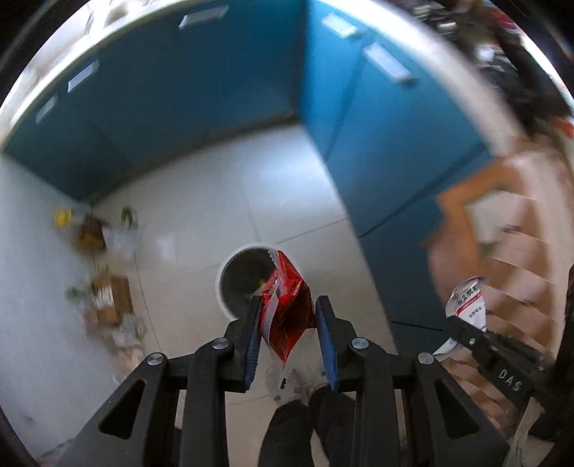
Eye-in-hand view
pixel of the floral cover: not found
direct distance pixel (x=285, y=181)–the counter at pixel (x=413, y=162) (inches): 23.1
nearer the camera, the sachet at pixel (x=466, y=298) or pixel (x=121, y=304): sachet at pixel (x=466, y=298)
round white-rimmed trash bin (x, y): (x=233, y=268)
